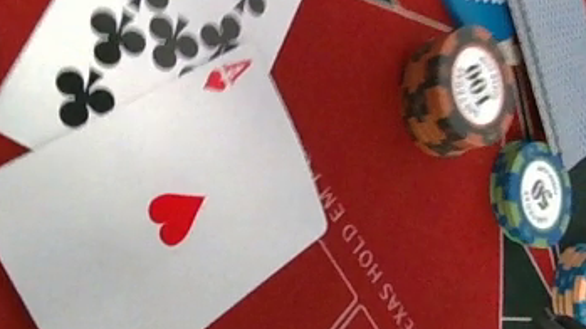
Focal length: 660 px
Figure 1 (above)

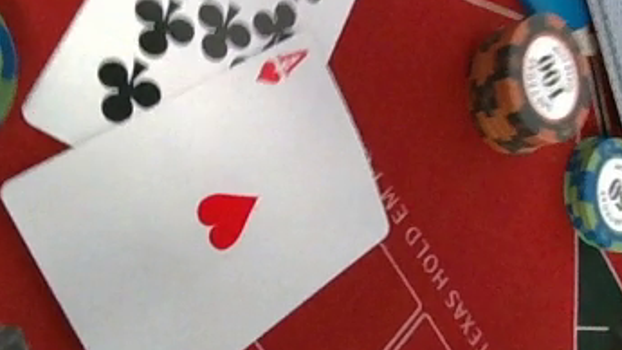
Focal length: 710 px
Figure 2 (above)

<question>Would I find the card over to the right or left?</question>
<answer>Left</answer>
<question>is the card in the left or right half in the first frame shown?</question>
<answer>Left</answer>
